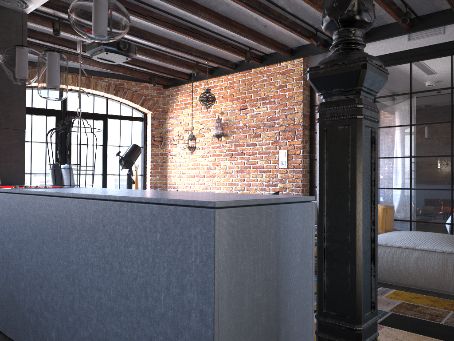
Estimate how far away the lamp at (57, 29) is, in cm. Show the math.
Edge pixels: (55, 20), (56, 36)
True size ≈ 18.7 cm
Size in pixels = √((56 − 55)² + (36 − 20)²) = 16 px
Focal length ≈ 390 px
Distance = focal length × true size ÷ size in pixels = 390 × 18.7 ÷ 16 = 455.8 cm
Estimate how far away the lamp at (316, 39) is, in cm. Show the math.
Edge pixels: (313, 34), (320, 46)
True size ≈ 16.8 cm
Size in pixels = √((320 − 313)² + (46 − 34)²) = 14 px
Distance = focal length × true size ÷ size in pixels = 390 × 16.8 ÷ 14 = 468.0 cm
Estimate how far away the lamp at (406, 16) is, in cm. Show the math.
Edge pixels: (407, 7), (400, 23)
True size ≈ 18.2 cm
Size in pixels = √((407 − 400)² + (23 − 7)²) = 17 px
Distance = focal length × true size ÷ size in pixels = 390 × 18.2 ÷ 17 = 417.5 cm
